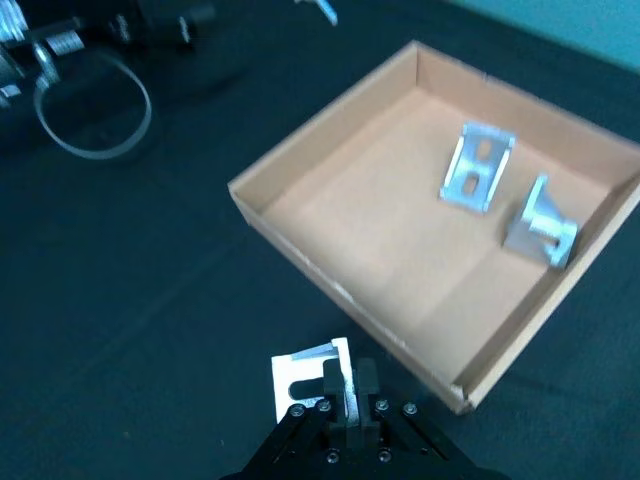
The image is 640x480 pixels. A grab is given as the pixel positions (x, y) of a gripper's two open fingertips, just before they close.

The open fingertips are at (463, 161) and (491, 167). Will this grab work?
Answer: No

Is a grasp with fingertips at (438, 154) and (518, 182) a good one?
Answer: Yes

